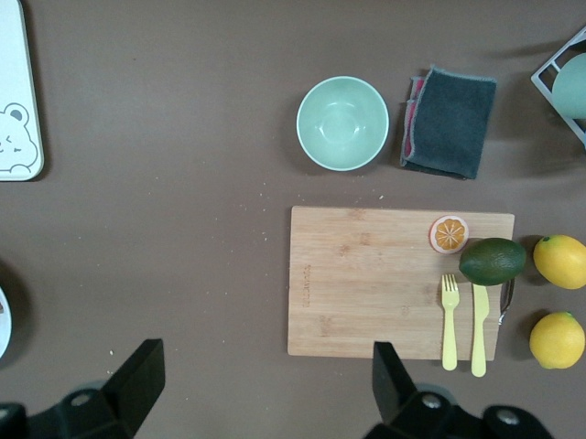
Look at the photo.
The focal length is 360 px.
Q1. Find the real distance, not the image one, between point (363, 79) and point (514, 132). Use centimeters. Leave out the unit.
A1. 23.1

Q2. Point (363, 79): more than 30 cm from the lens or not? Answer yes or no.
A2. yes

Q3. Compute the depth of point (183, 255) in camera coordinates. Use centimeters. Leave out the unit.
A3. 55.1

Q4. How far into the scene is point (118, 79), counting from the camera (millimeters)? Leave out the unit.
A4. 506

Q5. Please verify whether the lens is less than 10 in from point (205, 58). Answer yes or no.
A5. no

